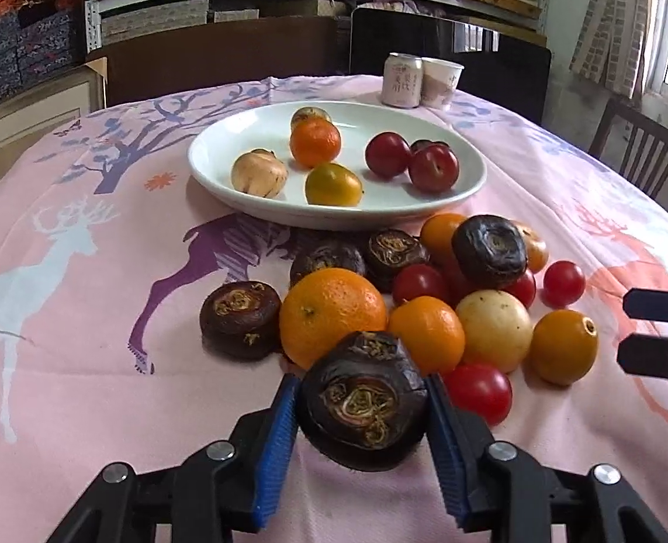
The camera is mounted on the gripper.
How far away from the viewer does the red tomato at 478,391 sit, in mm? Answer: 128 millimetres
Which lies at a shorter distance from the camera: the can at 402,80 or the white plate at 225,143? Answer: The white plate
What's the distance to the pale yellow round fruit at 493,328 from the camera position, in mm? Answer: 148 millimetres
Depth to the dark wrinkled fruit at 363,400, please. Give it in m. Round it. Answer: 0.10 metres
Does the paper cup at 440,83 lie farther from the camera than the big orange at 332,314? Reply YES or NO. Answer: YES
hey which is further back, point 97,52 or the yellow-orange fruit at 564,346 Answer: Point 97,52
